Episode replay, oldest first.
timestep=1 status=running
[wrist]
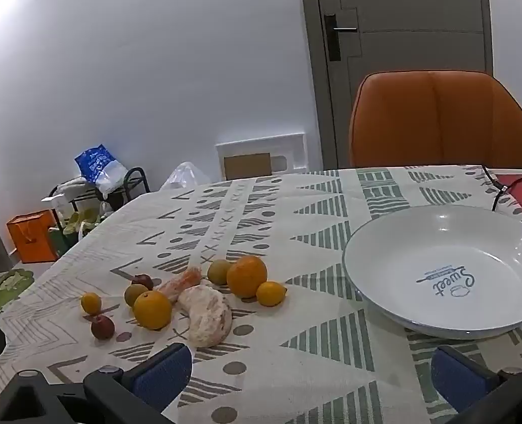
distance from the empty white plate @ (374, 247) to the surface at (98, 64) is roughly 2.03 m
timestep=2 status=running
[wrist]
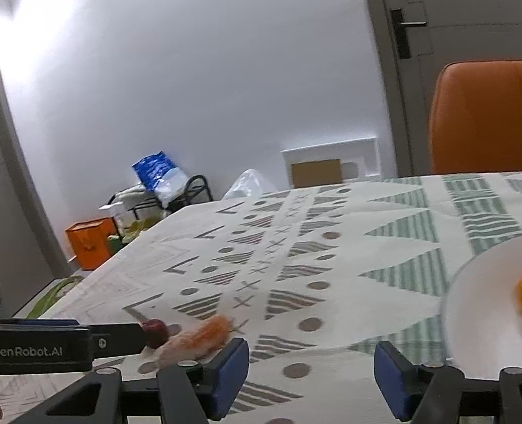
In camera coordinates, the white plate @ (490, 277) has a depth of 0.21 m.
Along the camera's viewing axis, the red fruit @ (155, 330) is 0.29 m out.
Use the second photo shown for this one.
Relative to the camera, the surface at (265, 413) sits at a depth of 0.20 m.
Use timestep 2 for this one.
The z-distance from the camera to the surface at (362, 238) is 0.37 m.
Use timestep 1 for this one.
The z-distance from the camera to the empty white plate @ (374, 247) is 0.36 m.
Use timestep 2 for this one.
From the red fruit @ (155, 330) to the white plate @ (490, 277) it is 0.26 m.
